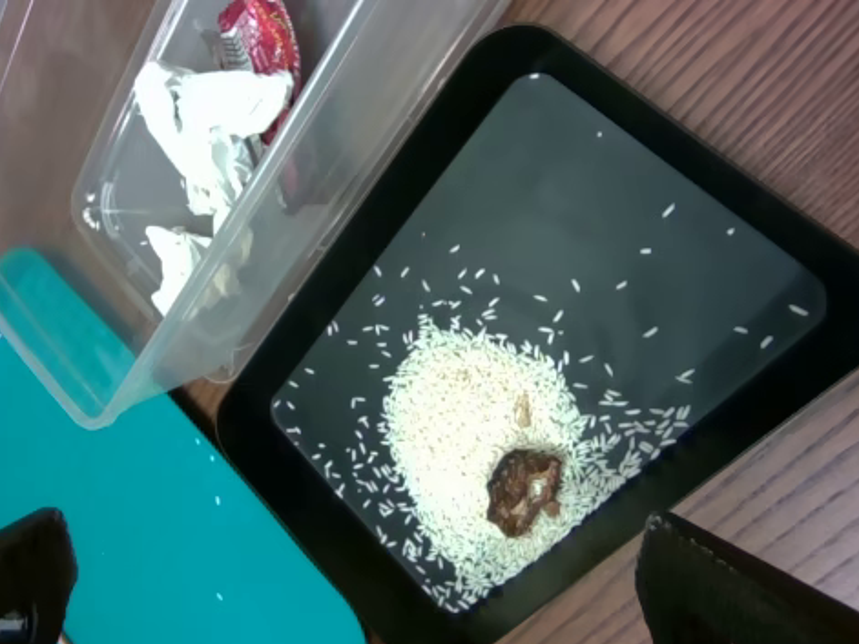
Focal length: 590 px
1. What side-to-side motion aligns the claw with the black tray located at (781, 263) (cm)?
17.4 centimeters right or so.
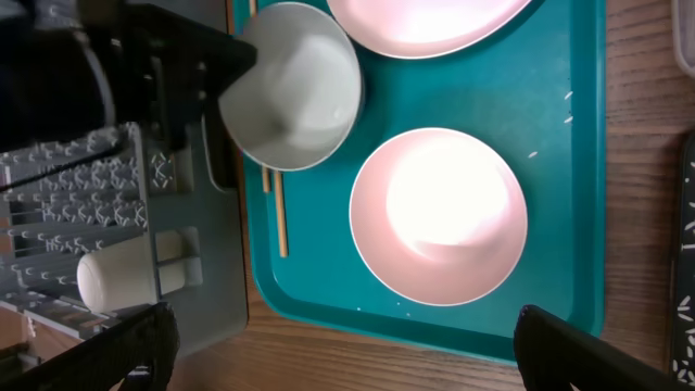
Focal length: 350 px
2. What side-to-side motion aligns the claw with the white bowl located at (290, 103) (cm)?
5.2 centimeters left or so.
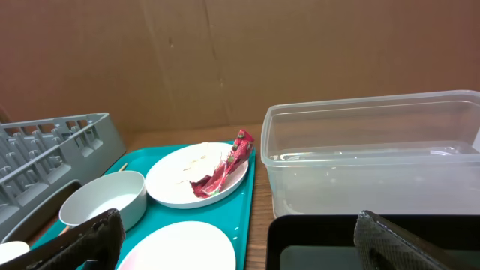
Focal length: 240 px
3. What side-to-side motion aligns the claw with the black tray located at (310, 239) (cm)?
8.5 centimeters right or so.
